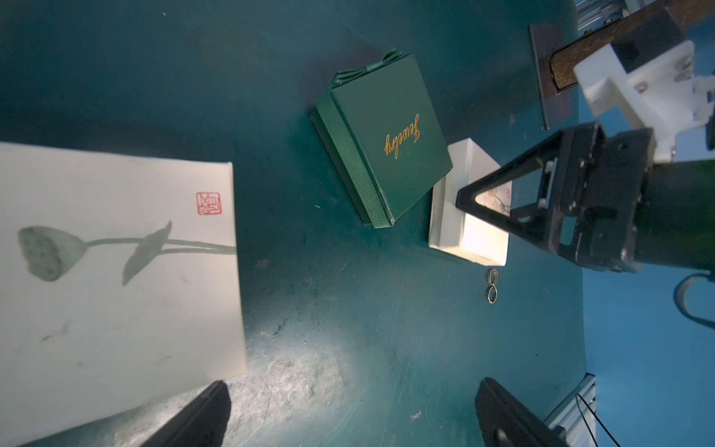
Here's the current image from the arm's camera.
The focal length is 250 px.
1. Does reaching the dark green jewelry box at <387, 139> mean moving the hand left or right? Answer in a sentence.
For alignment with the dark green jewelry box at <387, 139>, the direction of travel is right.
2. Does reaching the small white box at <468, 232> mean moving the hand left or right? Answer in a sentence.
For alignment with the small white box at <468, 232>, the direction of travel is right.
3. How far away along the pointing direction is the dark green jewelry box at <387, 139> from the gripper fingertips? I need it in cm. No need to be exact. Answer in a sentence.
The gripper's remaining advance to be level with the dark green jewelry box at <387, 139> is 11 cm.
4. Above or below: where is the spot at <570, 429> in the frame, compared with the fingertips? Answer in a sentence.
The spot at <570, 429> appears below the fingertips in the frame.
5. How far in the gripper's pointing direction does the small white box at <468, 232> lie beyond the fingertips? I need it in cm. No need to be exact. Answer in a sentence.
The small white box at <468, 232> lies ahead of the gripper tips, along the gripper axis, by 12 cm.
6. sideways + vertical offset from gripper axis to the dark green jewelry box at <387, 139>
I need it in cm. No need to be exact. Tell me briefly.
Move 2 cm right and 7 cm up.
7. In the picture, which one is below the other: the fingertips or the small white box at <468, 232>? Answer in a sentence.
In the picture, the fingertips are below the small white box at <468, 232>.
